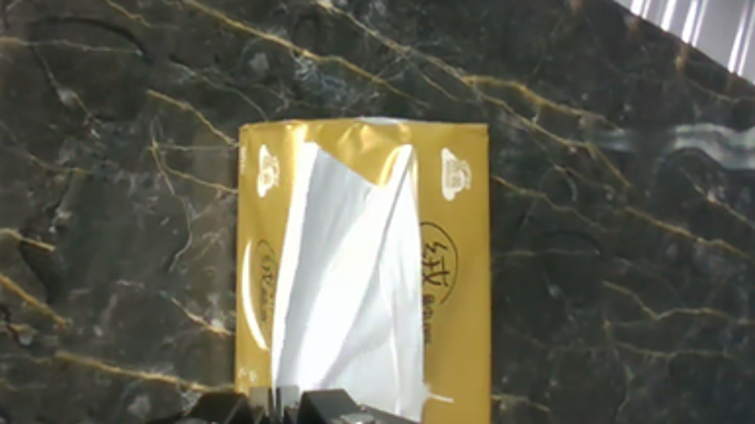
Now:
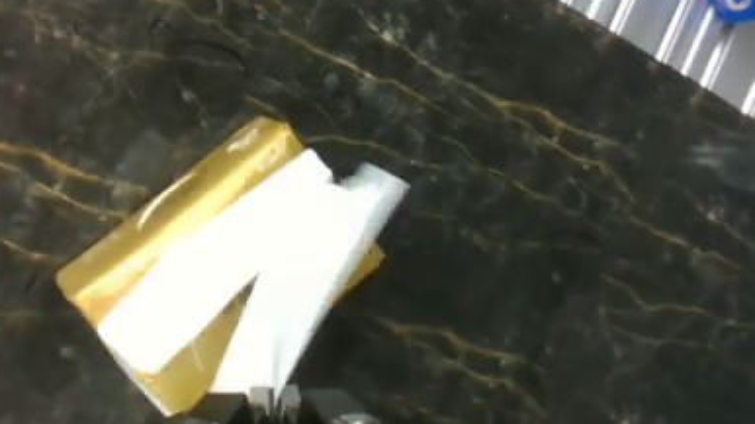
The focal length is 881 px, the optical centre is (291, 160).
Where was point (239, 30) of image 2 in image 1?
[130, 1]
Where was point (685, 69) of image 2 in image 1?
[666, 23]
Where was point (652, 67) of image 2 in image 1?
[631, 23]
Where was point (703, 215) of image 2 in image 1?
[702, 197]
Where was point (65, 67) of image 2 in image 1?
out of view
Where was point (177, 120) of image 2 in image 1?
[54, 130]
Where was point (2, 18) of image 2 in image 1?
out of view
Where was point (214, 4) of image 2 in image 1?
out of view
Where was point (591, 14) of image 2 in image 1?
out of view
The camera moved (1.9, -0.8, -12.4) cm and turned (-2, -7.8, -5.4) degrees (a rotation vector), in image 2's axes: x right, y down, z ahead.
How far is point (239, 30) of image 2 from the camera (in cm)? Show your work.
In image 1: (130, 1)
Lens distortion: small
Corrected for the turn = (130, 1) rotated by (2, 7.8, 5.4) degrees = (268, -37)
Disparity in y = -37 - 30 = -67 px
Pixels from centre = -37 - 160 = -197 px
Depth = (focal length × move down - pixels from centre × move ahead) / disparity = (881 × (-0.8) - (-197) × (-12.4)) / (-67) = (-704.8 - 2442.8) / (-67) = -3147.6 / (-67) = 47.0 cm
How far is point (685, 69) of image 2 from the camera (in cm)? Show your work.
In image 1: (666, 23)
Lens distortion: small
Corrected for the turn = (666, 23) rotated by (2, 7.8, 5.4) degrees = (834, 25)
Disparity in x = 834 - 685 = 149 px
Pixels from centre = 834 - 291 = 543 px
Depth = (focal length × move right - pixels from centre × move ahead) / disparity = (881 × 1.9 - 543 × (-12.4)) / 149 = (1673.9 - (-6733.2)) / 149 = 8407.1 / 149 = 56.4 cm
